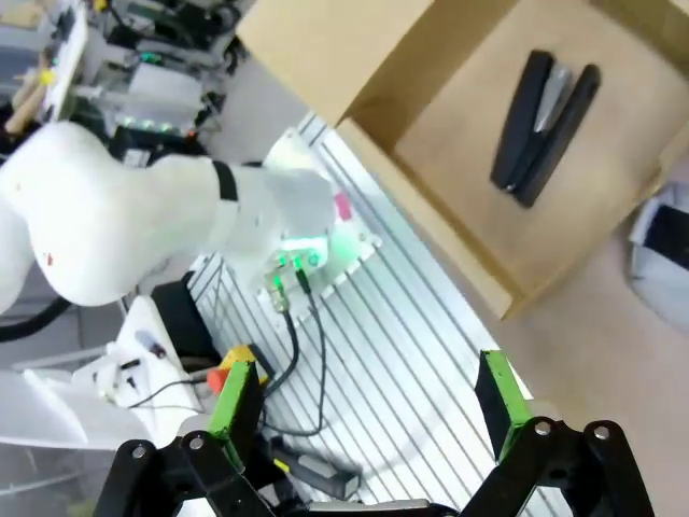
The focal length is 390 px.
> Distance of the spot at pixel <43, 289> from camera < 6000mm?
yes
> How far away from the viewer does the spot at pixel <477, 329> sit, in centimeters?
about 44.6cm
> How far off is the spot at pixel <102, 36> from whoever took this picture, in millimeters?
about 1372mm
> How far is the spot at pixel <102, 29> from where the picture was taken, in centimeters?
about 135.4cm
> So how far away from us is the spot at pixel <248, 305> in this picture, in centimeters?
about 67.4cm
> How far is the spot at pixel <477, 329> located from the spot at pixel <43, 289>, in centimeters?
about 304.5cm
